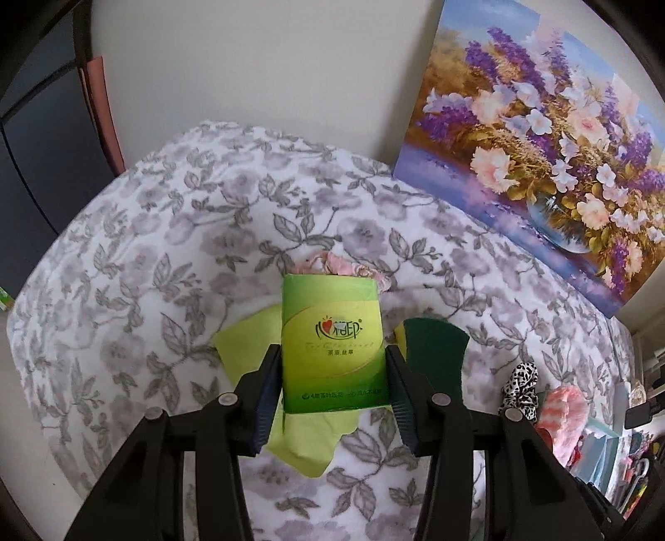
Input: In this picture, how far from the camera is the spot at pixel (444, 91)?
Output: 0.266 meters
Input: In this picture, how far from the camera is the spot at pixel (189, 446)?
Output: 0.060 meters
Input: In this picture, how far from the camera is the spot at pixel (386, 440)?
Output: 0.201 meters
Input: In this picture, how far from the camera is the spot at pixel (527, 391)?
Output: 0.209 meters
